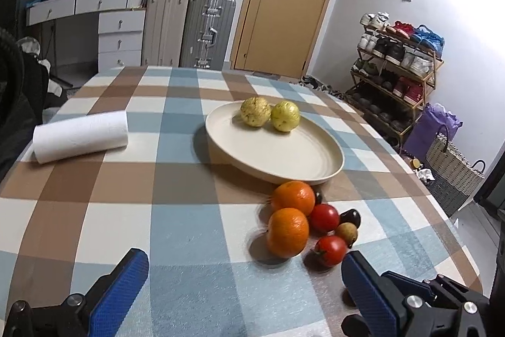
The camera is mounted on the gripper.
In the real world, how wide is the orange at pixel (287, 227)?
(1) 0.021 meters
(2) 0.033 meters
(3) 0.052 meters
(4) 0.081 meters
(2) 0.033 meters
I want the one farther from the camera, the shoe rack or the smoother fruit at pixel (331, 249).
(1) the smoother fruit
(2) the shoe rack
(2) the shoe rack
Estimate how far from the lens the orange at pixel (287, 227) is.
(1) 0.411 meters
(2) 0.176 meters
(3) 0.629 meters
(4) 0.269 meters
(2) 0.176 meters
